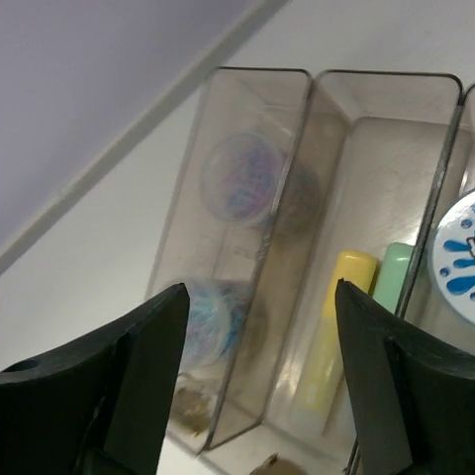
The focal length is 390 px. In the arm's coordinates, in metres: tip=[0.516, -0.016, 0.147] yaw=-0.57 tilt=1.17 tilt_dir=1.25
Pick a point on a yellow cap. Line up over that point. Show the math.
Yellow cap: pixel (355, 266)
Going straight down, the gripper lands at: (357, 304)
Error right in the image ≈ 0.005 m
Error up in the image ≈ 0.021 m
Image right, in the arm's axes = (cos(yaw), sin(yaw)) = (cos(-0.57), sin(-0.57)) = (0.842, -0.540)
Image up, in the arm's axes = (-sin(yaw), cos(yaw)) = (0.540, 0.842)
Move = error right × image right + error up × image up = 0.005 × (0.842, -0.540) + 0.021 × (0.540, 0.842) = (0.016, 0.015) m
Goal = tip + move = (0.516, -0.016) + (0.016, 0.015) = (0.532, -0.001) m
Distance to move = √(0.016² + 0.015²) = 0.022 m
Already lined up (within 0.02 m)? 0.022 ≥ 0.02, so no
